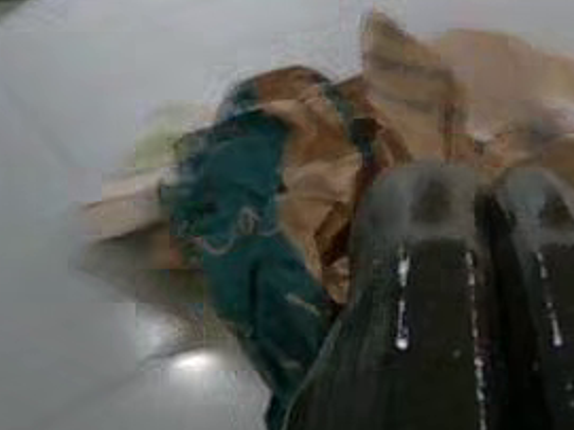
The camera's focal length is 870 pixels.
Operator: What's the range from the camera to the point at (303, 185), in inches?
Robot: 4.7 inches
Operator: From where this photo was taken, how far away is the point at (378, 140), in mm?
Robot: 126 millimeters
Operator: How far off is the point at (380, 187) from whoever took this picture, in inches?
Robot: 3.9 inches
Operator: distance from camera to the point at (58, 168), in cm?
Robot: 40.1 centimeters
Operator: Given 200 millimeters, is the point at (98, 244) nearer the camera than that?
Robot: no
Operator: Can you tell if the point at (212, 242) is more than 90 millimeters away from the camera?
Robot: yes
